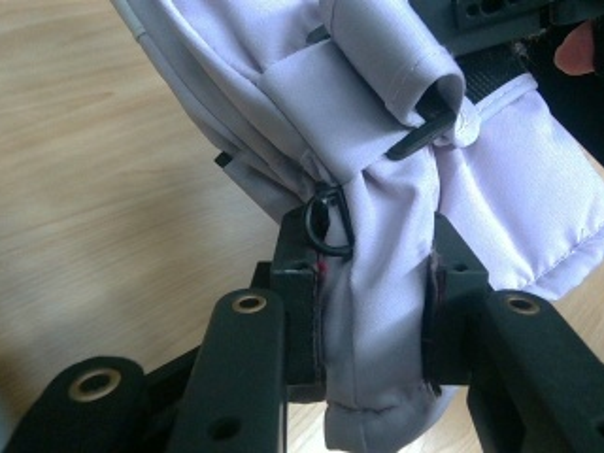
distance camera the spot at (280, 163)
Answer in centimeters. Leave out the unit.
10.1
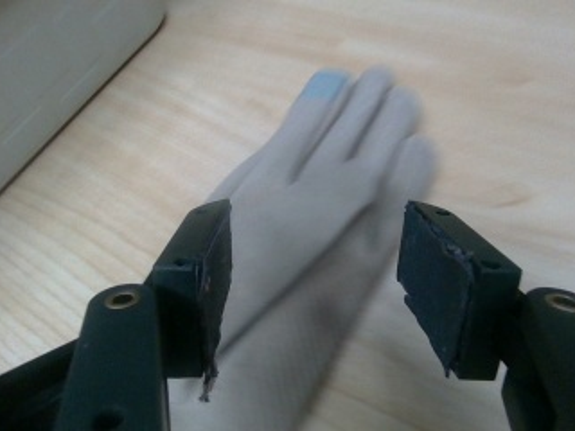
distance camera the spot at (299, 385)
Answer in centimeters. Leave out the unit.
13.6
